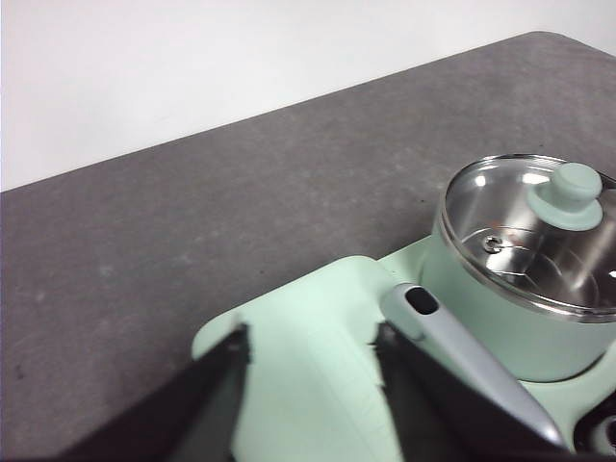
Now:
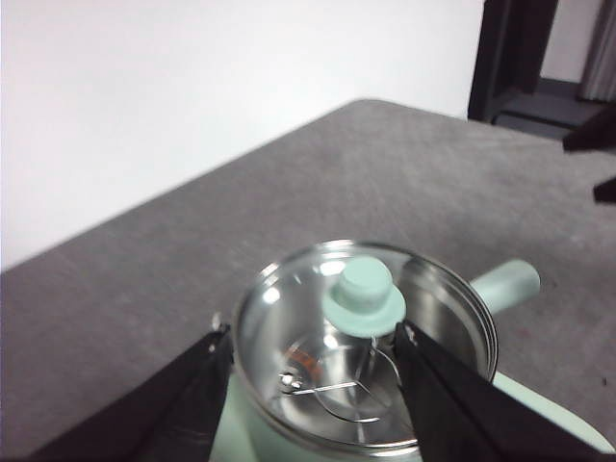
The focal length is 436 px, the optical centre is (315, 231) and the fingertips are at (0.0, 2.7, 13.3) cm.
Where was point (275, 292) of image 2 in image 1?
[482, 178]
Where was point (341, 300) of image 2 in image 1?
[545, 196]
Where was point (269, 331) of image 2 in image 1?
[468, 208]
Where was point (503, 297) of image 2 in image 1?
out of view
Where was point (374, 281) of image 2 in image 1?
[587, 184]
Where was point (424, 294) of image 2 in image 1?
[610, 222]
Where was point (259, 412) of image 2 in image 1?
[458, 257]
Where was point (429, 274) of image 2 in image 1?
out of view
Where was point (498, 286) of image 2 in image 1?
out of view
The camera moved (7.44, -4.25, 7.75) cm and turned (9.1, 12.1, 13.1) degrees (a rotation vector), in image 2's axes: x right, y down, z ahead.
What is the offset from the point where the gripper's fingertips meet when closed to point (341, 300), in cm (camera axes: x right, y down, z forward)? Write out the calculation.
Match in image 1: (545, 196)
Lens distortion: small
Corrected for the turn = (545, 196) rotated by (-9.1, -12.1, -13.1) degrees = (432, 228)
Shift in x = 432 − 341 = 91 px
Pixels from centre = 432 − 315 = 117 px
Depth = (focal length × move right − pixels from centre × move ahead) ÷ shift = (436 × 7.44 − 117 × 7.75) ÷ 91 = (3243.84 − 906.75) ÷ 91 = 2337.09 ÷ 91 = 25.7 cm
Right of the camera = (x − centre x) × depth ÷ focal length = (341 − 315) × 25.7 ÷ 436 = 1.5 cm
Down from the camera = (y − centre y) × depth ÷ focal length = (300 − 231) × 25.7 ÷ 436 = 4.1 cm
From the fingertips = (right, down, depth) − fingertips = (1.5, 4.1, 25.7) − (0.0, 2.7, 13.3) = (1.5, 1.4, 12.4) cm
Between the fingers? no
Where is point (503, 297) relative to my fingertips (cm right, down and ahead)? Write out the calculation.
Match in image 1: out of view, so can't triangulate
Depth ≈ 32.8 cm
Right of the camera = (x − centre x) × depth ÷ focal length = (503 − 315) × 32.8 ÷ 436 = 14.1 cm
Down from the camera = (y − centre y) × depth ÷ focal length = (297 − 231) × 32.8 ÷ 436 = 5.0 cm
From the fingertips = (right, down, depth) − fingertips = (14.1, 5.0, 32.8) − (0.0, 2.7, 13.3) = (14.1, 2.3, 19.5) cm
Between the fingers? no
